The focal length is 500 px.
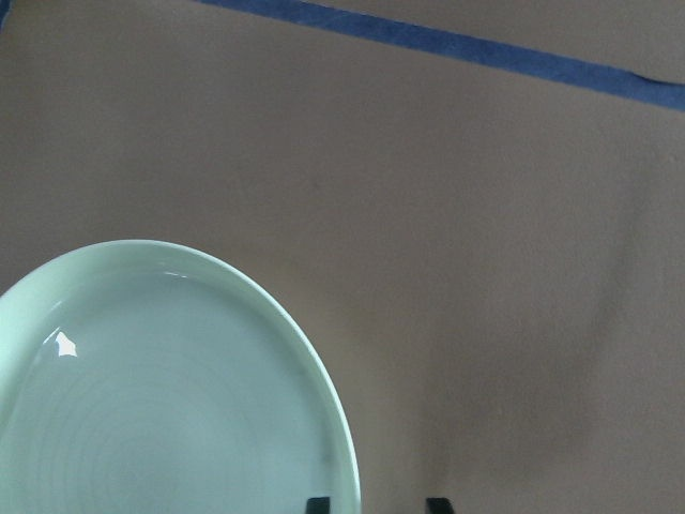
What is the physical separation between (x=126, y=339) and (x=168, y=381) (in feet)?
0.082

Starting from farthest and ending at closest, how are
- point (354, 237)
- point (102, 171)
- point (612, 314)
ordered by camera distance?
point (102, 171)
point (354, 237)
point (612, 314)

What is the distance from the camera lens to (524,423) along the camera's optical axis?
0.167m

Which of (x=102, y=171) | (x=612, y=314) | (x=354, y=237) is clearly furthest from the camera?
(x=102, y=171)

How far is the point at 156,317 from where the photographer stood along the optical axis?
0.200 meters

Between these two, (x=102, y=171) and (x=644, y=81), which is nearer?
(x=644, y=81)

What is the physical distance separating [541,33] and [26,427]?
0.258 metres

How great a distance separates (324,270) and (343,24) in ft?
0.331

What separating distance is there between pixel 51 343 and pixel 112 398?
3.6 centimetres

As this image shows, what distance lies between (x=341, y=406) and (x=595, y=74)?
0.490 feet

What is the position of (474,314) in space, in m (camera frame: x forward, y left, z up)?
(0.175, -0.047, -0.019)

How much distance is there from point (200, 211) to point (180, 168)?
22mm

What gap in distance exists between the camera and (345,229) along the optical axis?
0.623 feet

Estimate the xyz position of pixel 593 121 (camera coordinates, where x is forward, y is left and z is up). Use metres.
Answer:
(0.172, -0.087, 0.048)

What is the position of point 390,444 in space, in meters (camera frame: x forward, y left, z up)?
(0.178, -0.017, -0.066)

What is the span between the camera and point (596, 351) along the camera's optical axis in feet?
0.538

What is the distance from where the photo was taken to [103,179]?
0.224m

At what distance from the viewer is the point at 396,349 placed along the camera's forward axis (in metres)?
0.181

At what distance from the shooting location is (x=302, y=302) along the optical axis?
7.58 inches

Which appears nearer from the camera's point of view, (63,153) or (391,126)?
(391,126)

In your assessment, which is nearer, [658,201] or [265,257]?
[658,201]

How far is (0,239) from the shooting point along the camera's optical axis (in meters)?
0.235

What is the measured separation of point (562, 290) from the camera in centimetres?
16.9
